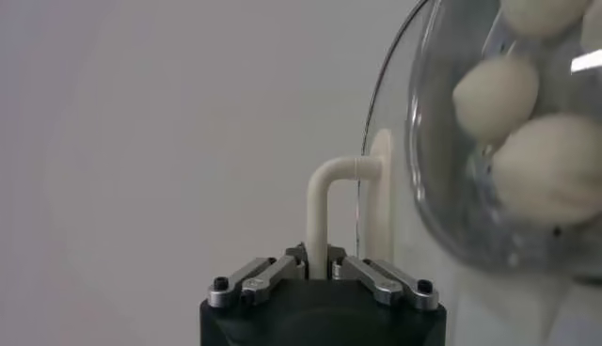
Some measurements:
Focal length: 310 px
Q: Find the depth of the spot at (187, 104). (in millimeters)
A: Roughly 522 mm.
Q: Distance of the spot at (162, 188) from the lens, in millimeters?
A: The spot at (162, 188) sits about 512 mm away.
Q: What depth does the camera see the spot at (74, 186) at, in millimeters?
A: 498 mm, roughly.
Q: How far is the spot at (200, 278) from where the picture was taken, in millimeters?
A: Its depth is about 519 mm.
Q: Could you estimate how far the spot at (7, 145) is from the camera, in millimeters?
A: The spot at (7, 145) sits about 489 mm away.
Q: In this picture, how far from the camera is the spot at (119, 228), in millimeters?
A: Maybe 503 mm.
Q: What's the distance to the spot at (333, 100) from the camera position, in millimeters?
A: 553 mm.
Q: distance from the spot at (74, 186) to the spot at (333, 100), in millimeters?
A: Approximately 455 mm.
